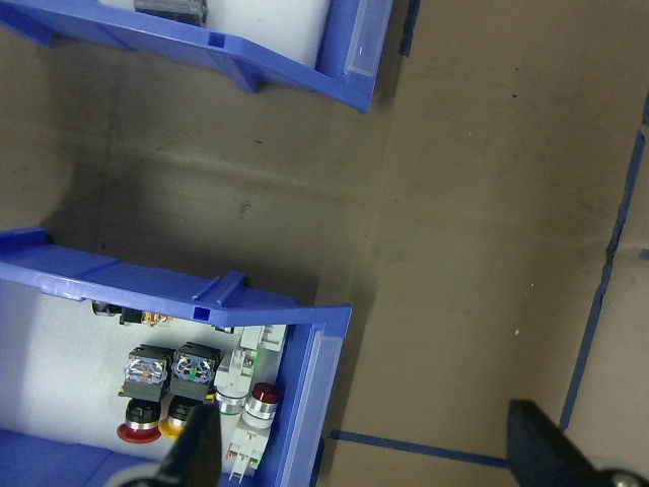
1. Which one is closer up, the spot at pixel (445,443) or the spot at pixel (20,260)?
spot at pixel (20,260)
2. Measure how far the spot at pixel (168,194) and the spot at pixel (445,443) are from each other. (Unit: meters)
0.368
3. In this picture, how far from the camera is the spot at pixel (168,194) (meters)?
0.437
